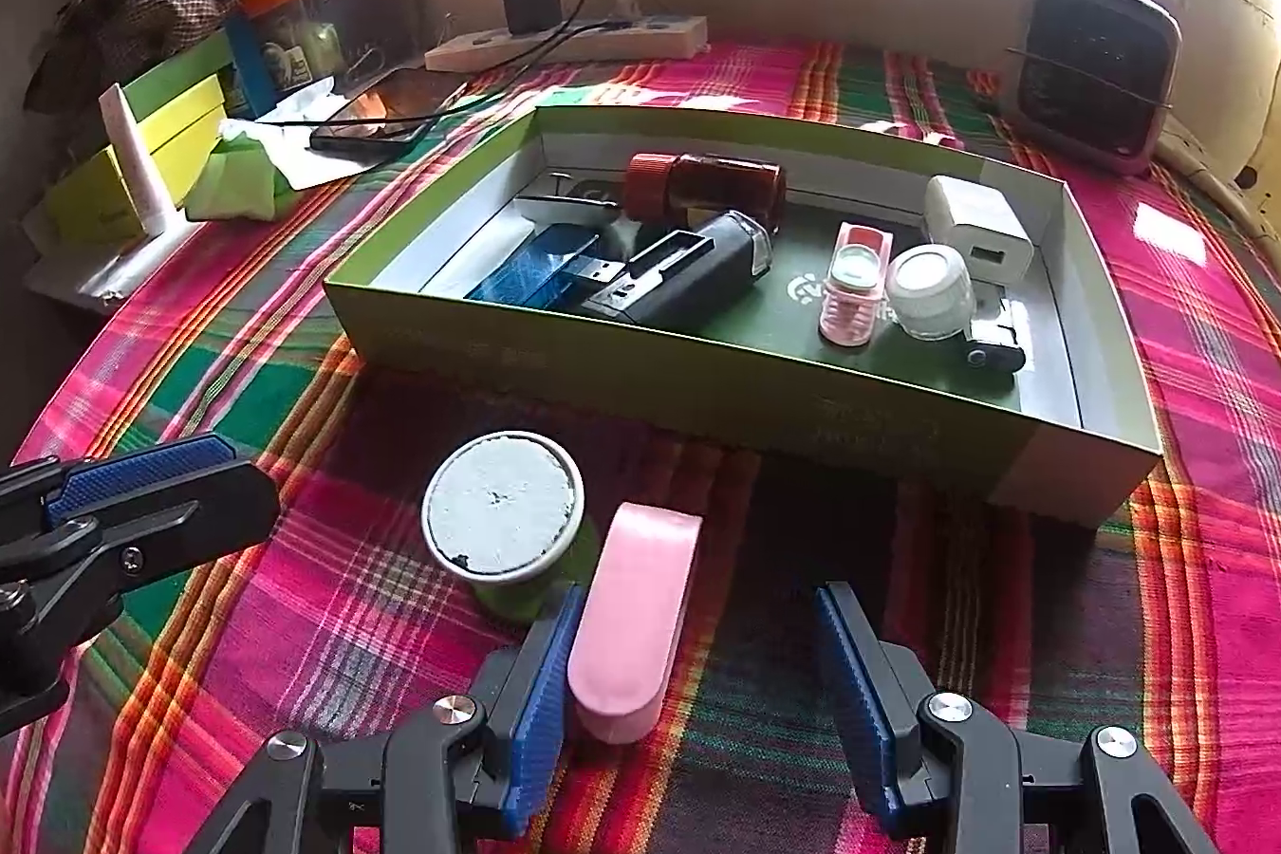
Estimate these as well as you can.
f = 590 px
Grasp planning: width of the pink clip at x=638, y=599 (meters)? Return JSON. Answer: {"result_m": 0.018}
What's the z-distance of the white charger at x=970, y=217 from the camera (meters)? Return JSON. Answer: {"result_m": 0.169}
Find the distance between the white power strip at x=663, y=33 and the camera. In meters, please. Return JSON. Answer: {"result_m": 0.378}
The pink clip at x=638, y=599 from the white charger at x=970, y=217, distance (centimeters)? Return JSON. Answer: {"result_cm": 16.0}
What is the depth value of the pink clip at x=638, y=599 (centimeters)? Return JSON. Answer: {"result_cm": 10.8}
